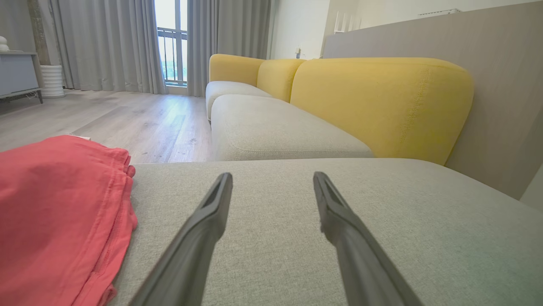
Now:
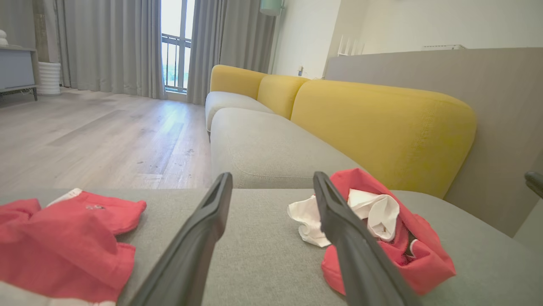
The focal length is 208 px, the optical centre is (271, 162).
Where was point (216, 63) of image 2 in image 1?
[213, 53]
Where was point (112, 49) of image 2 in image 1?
[110, 47]
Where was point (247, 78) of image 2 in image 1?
[246, 66]
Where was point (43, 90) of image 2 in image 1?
[47, 93]
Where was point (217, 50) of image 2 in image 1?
[214, 40]
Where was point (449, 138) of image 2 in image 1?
[445, 103]
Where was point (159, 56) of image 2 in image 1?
[156, 51]
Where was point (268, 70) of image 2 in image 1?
[266, 56]
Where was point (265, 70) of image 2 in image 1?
[264, 56]
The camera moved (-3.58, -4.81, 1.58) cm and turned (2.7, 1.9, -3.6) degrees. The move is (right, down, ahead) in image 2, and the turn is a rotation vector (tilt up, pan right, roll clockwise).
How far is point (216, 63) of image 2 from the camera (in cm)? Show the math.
Same point in image 1: (213, 53)
Lens distortion: small
Corrected for the turn = (213, 53) rotated by (-2.7, -1.9, 3.6) degrees = (214, 61)
Shift in x = 214 − 216 = -2 px, too small to triangulate
Depth ≈ 326.1 cm
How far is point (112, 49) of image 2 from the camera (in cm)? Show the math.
Same point in image 1: (110, 47)
Lens distortion: too large to triangulate
Depth ≈ 281.6 cm
